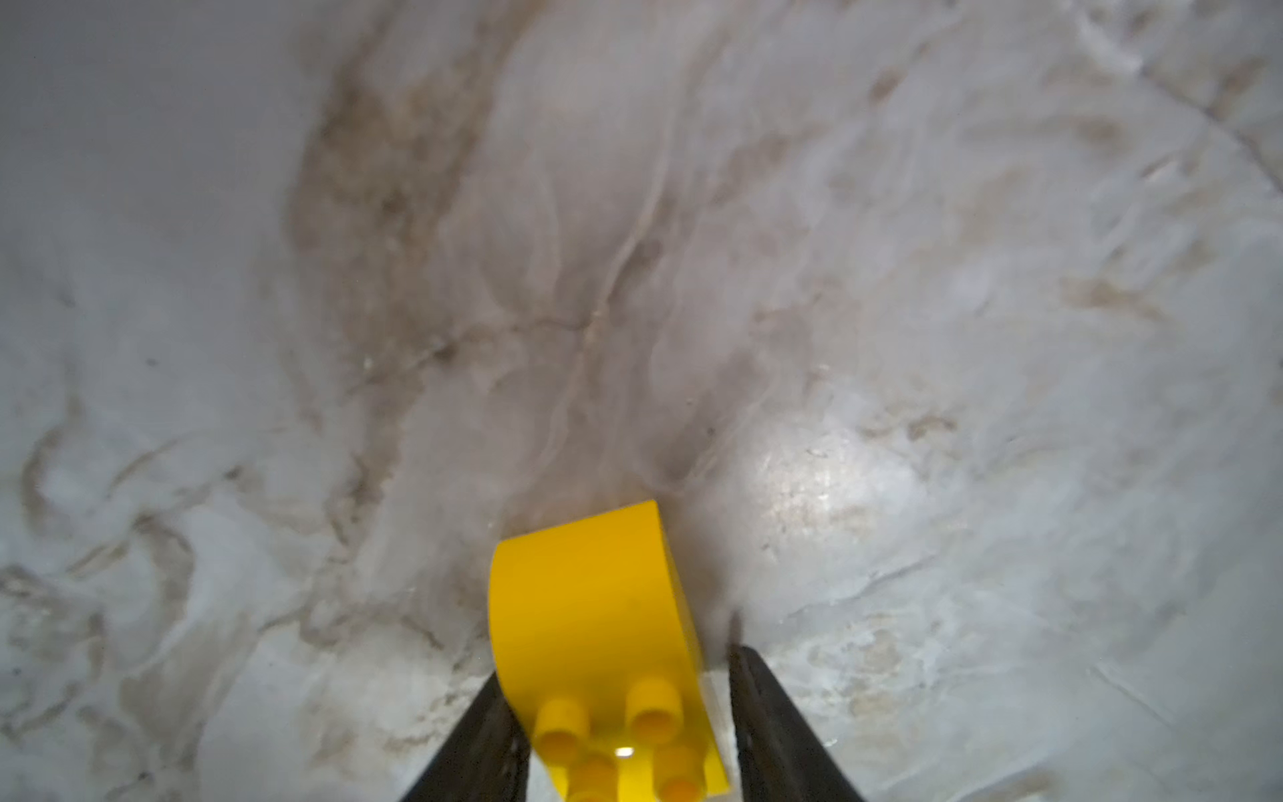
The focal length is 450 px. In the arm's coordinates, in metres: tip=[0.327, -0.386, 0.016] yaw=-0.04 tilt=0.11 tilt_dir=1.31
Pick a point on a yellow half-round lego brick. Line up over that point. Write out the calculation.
Yellow half-round lego brick: at (589, 611)
Spot straight below the gripper: (634, 671)
Offset right in the picture ≈ -0.008 m
Offset up in the picture ≈ 0.027 m
Picture right, in the arm's axes = (cos(yaw), sin(yaw)) = (cos(-0.04), sin(-0.04)) = (0.999, -0.040)
Picture up, in the arm's axes = (-sin(yaw), cos(yaw)) = (0.040, 0.999)
Move = offset right × picture right + offset up × picture up = -0.008 × (0.999, -0.040) + 0.027 × (0.040, 0.999) = (-0.007, 0.027) m
Target = tip + move = (0.327, -0.386) + (-0.007, 0.027) = (0.320, -0.359) m
Length of the move = √((-0.007)² + 0.027²) = 0.028 m
Lined up before moving (within 0.02 m)? 0.028 ≥ 0.02, so no
